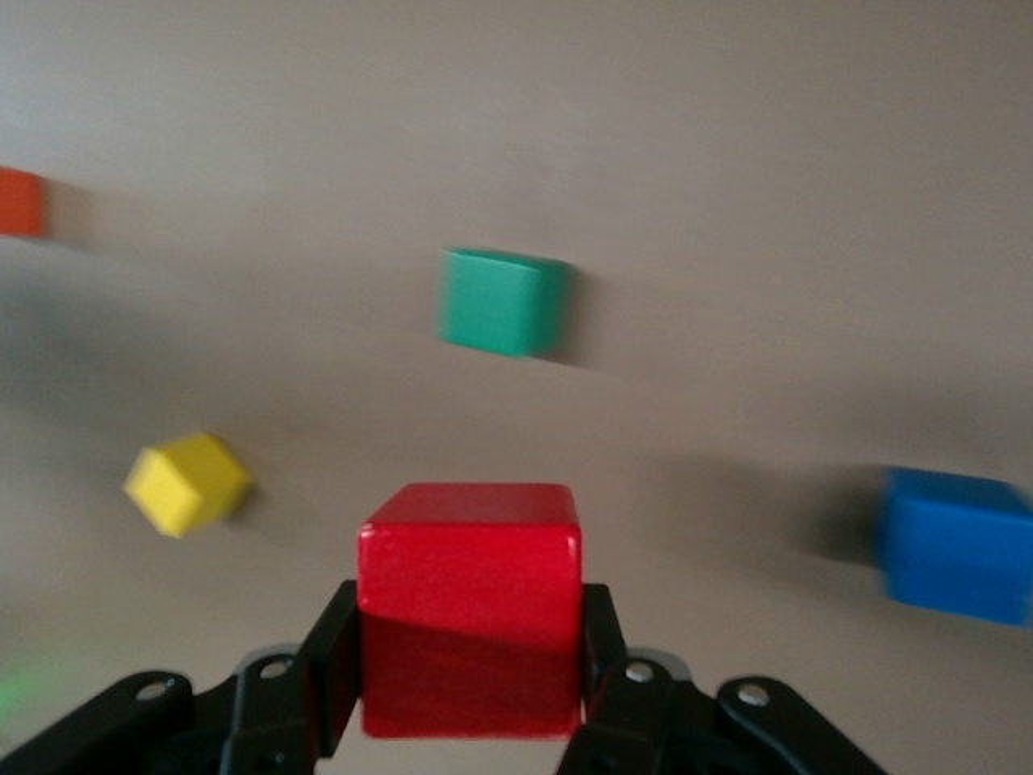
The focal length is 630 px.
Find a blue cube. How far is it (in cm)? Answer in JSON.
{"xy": [956, 541], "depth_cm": 25.9}
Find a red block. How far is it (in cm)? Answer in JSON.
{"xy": [470, 598], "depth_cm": 13.5}
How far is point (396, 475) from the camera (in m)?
0.420
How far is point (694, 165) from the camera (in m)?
0.315
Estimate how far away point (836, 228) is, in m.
0.297
